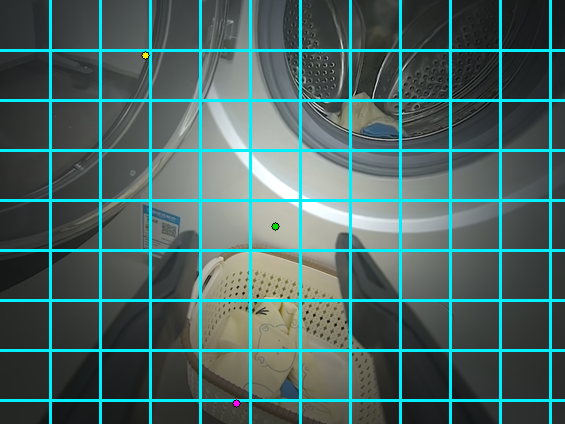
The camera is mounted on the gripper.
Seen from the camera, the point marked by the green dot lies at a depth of 53.1 centimeters.
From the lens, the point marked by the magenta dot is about 38.8 centimeters away.
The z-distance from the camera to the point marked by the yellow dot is 28.7 centimeters.
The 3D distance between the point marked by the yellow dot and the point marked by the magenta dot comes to 35.6 centimeters.
